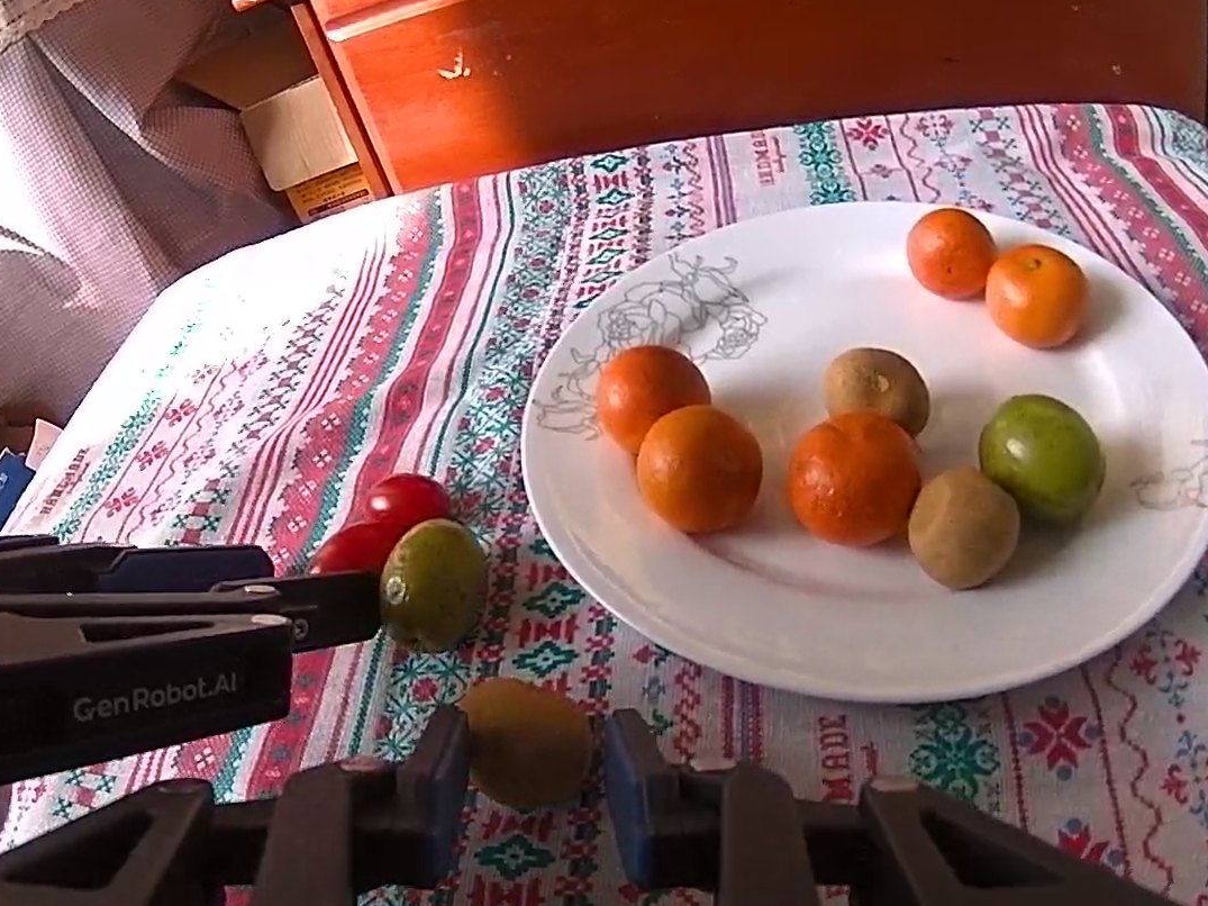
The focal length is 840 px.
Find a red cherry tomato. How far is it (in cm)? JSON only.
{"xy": [402, 498], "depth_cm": 24.1}
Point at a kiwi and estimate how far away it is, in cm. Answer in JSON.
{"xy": [964, 523], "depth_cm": 16.2}
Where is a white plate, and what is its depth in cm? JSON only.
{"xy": [764, 300], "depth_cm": 26.8}
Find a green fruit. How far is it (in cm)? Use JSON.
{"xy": [1038, 447], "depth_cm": 16.4}
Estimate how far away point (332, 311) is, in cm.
36.4
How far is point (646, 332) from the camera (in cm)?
26.4
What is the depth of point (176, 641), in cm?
14.0
